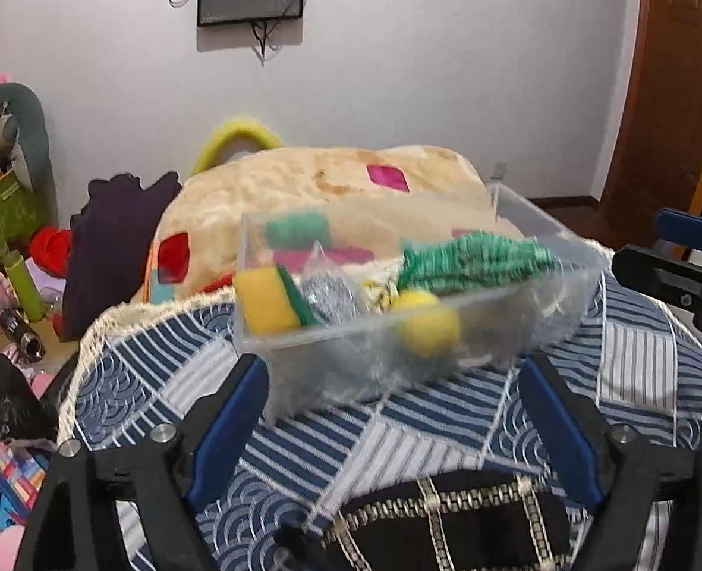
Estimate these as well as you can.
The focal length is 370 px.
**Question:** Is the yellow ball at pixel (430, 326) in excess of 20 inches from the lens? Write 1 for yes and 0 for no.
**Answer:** 0

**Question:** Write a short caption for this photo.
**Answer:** Gripper facing a bin of household items

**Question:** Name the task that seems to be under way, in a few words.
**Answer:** Moving items into or out of a bin

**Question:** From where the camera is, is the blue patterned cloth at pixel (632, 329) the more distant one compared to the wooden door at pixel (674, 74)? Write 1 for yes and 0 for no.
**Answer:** 0

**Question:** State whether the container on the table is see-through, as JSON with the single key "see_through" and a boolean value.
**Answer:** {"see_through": true}

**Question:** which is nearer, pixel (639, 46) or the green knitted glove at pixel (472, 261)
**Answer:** green knitted glove at pixel (472, 261)

